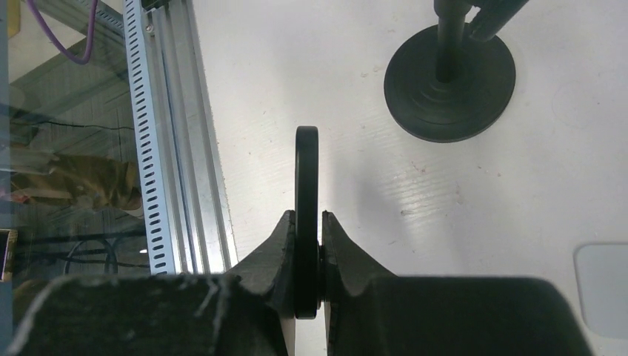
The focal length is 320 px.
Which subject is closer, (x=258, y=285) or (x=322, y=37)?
(x=258, y=285)

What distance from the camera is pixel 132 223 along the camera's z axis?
51.94 inches

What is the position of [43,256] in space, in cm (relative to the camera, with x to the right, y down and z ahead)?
(-113.5, 31.7, 132.5)

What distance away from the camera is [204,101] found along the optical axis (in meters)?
0.401

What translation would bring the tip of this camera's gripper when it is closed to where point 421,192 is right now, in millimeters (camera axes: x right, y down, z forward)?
(100, -7, 144)

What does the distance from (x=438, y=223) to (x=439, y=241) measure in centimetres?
1.6

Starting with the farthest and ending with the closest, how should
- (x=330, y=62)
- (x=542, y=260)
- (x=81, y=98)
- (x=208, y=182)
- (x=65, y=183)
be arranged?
1. (x=81, y=98)
2. (x=65, y=183)
3. (x=208, y=182)
4. (x=330, y=62)
5. (x=542, y=260)

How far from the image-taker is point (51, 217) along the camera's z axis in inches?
52.03

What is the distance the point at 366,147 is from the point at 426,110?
6.5 cm

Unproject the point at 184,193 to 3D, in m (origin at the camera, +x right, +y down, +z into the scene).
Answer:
(-0.161, 0.016, 0.395)

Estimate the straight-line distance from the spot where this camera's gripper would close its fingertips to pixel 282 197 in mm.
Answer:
196

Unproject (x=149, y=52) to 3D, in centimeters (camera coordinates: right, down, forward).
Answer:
(-23.3, -18.2, 44.9)

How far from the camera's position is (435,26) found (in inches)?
11.66

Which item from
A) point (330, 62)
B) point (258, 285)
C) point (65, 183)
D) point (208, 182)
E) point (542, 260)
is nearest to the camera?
point (258, 285)

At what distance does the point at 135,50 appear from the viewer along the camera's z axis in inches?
18.19

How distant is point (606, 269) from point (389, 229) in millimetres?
161

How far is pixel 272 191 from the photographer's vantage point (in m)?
0.347

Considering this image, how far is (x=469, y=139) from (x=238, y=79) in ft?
0.869

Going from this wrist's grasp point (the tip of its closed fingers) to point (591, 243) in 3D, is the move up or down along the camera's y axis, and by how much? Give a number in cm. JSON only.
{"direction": "down", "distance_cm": 3.0}

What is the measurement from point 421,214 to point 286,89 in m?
0.198

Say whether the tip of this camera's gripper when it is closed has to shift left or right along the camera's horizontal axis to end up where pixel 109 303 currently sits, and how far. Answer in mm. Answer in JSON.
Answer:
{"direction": "left", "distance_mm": 20}

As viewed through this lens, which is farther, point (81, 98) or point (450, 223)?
point (81, 98)

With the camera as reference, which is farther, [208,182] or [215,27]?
[215,27]

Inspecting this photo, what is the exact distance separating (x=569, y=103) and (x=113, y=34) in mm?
625

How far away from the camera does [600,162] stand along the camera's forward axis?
9.79 inches

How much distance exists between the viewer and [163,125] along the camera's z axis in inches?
16.57

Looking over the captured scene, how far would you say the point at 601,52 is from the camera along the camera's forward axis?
0.849 ft
